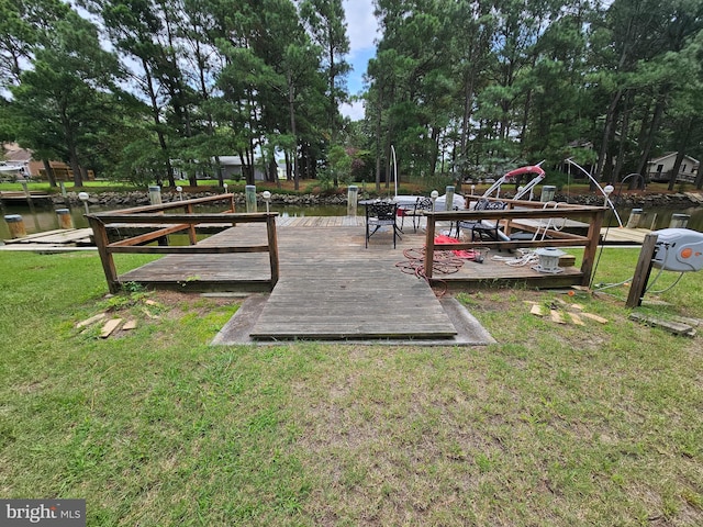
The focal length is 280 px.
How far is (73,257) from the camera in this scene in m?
5.42

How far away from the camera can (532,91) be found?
1675 centimetres

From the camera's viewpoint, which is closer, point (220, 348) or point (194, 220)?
point (220, 348)

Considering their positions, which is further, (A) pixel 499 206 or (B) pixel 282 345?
(A) pixel 499 206

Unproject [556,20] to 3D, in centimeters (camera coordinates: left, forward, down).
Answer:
(-1135, 1573, -1348)

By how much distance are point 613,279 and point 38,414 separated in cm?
605

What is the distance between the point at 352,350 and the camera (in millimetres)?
2367

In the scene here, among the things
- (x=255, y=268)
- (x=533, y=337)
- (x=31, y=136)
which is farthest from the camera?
(x=31, y=136)

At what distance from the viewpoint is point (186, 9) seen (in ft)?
51.7

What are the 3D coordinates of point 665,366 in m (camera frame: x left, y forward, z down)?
(-2.37, 2.15, 0.78)

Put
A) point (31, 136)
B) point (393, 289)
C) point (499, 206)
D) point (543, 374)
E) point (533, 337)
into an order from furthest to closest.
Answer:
point (31, 136), point (499, 206), point (393, 289), point (533, 337), point (543, 374)

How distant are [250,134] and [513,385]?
2007cm

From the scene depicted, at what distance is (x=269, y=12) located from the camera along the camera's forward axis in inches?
591

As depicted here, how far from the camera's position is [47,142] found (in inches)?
741

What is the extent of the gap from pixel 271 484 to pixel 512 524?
3.51 feet

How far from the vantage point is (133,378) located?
205 centimetres

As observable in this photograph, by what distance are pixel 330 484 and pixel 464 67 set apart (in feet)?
67.5

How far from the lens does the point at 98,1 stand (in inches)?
595

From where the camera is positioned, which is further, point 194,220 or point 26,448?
point 194,220

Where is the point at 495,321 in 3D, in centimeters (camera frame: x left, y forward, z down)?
(-145, 285, 58)

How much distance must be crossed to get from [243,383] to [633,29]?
82.4ft

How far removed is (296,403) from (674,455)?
2069mm

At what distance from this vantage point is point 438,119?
58.5 ft
